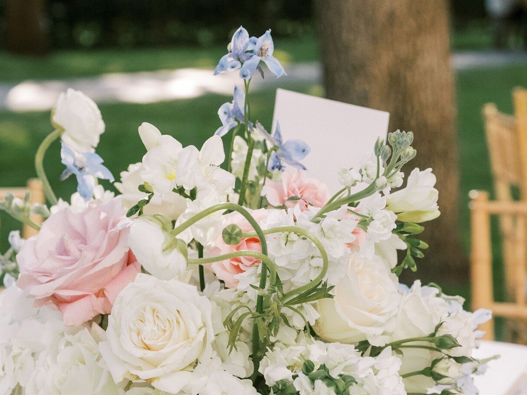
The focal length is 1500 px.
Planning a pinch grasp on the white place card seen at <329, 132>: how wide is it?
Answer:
The white place card seen at <329, 132>: about 0.09 m.
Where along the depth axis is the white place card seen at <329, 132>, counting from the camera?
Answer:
It's about 1.32 m away.
